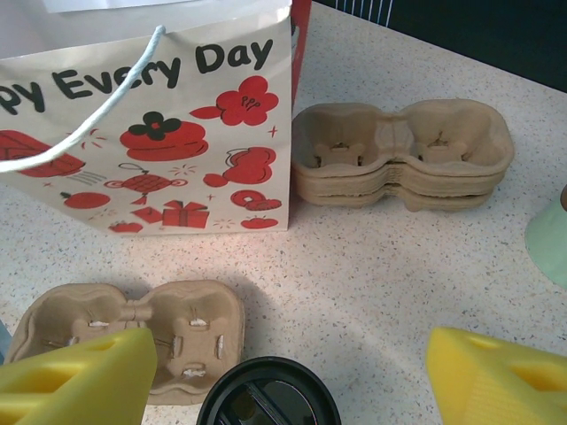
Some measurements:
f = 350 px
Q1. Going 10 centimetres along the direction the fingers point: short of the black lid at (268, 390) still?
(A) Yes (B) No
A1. (B)

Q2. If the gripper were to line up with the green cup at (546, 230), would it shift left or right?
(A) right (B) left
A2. (A)

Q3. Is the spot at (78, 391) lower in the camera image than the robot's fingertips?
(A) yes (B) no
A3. (A)

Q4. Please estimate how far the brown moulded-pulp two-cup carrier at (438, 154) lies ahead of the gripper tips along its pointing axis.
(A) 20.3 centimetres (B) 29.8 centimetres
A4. (B)

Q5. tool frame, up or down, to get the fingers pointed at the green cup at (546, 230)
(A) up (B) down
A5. (B)

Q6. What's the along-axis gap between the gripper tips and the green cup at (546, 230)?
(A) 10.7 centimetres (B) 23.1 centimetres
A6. (B)

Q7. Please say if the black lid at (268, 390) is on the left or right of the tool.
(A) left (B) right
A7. (A)

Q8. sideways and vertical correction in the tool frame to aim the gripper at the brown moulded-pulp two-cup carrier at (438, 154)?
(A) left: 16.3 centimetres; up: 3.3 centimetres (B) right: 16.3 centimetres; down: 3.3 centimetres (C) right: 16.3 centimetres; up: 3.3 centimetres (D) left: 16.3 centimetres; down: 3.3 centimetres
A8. (B)

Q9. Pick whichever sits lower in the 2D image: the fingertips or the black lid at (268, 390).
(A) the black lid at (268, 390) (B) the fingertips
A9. (A)

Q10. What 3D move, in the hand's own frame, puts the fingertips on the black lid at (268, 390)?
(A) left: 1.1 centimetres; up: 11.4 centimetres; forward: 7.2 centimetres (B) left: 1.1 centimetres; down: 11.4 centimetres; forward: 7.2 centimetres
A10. (B)

